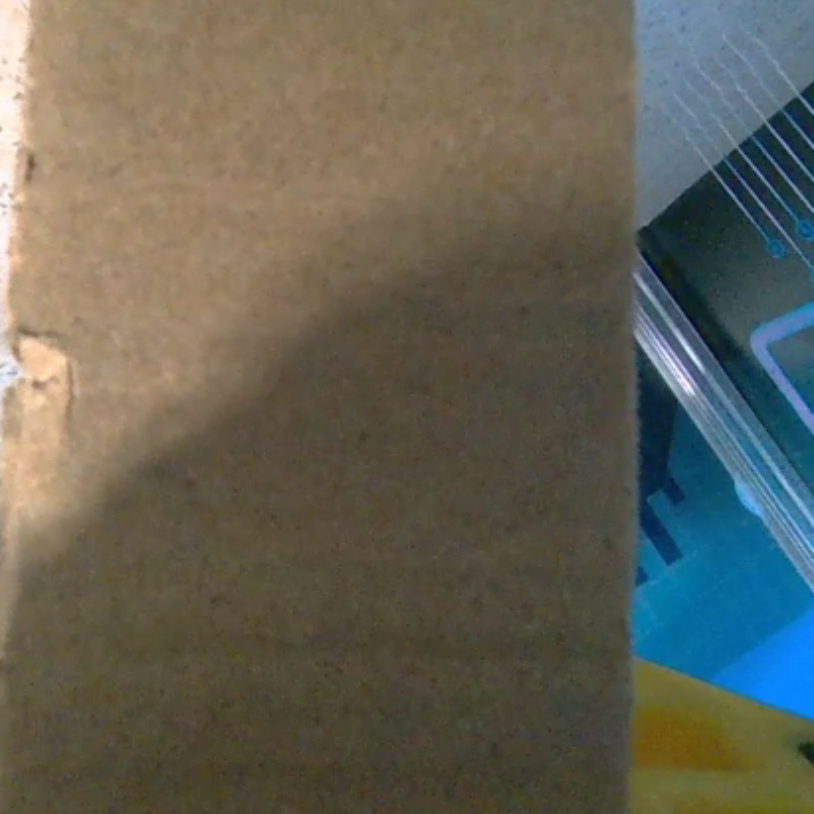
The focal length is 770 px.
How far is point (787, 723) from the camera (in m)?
0.07
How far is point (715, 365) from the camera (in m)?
0.78
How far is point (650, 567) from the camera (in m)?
0.77
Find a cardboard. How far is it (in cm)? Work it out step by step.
Position in the image: (315, 543)
Edge pixels: (24, 375), (630, 375)
Span in the image = 630 - 24 = 606 px
Real span ≈ 3.9 cm
Depth = focal length × real span / span in the image = 770 × 3.9 / 606 = 5.0 cm
